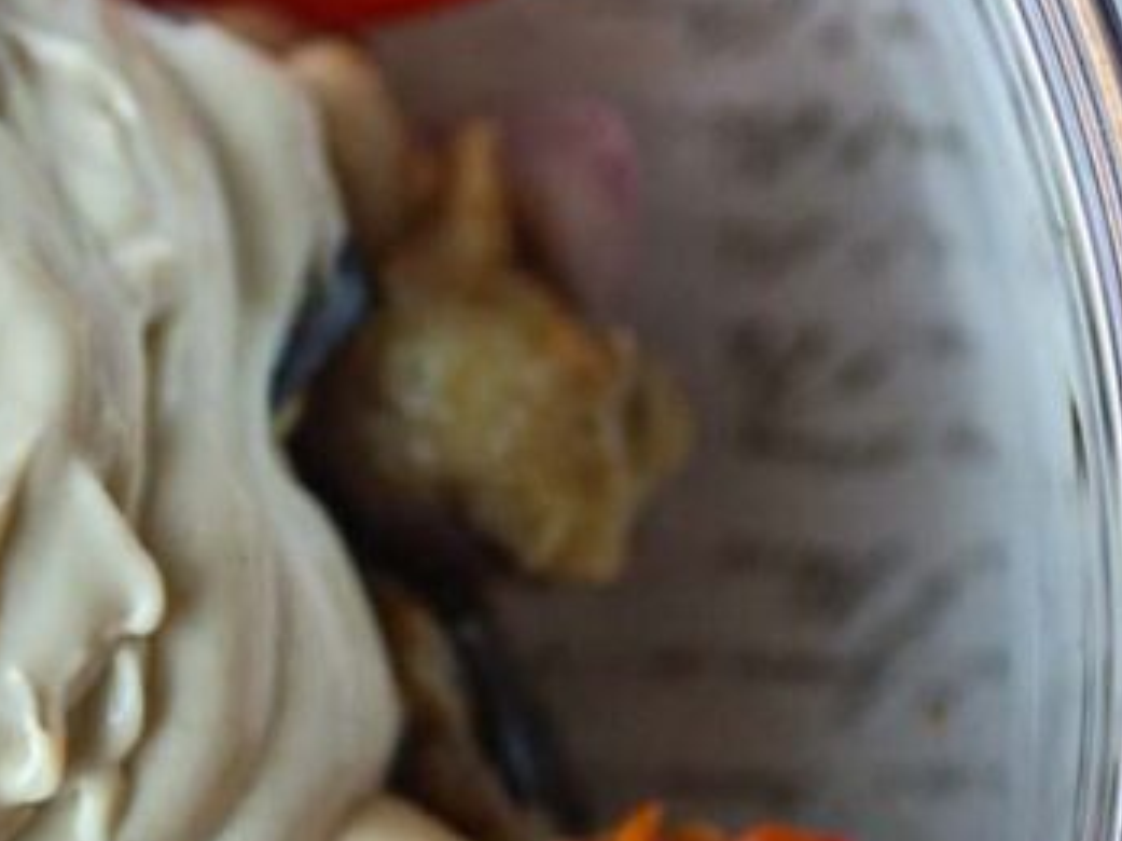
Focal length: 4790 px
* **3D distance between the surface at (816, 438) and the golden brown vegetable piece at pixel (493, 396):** 2.0 inches
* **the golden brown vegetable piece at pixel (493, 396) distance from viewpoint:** 12.5 inches
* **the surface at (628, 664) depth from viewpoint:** 14.1 inches
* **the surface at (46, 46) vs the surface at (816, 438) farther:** the surface at (816, 438)
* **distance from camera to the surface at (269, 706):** 11.8 inches
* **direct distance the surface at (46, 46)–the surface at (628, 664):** 3.1 inches
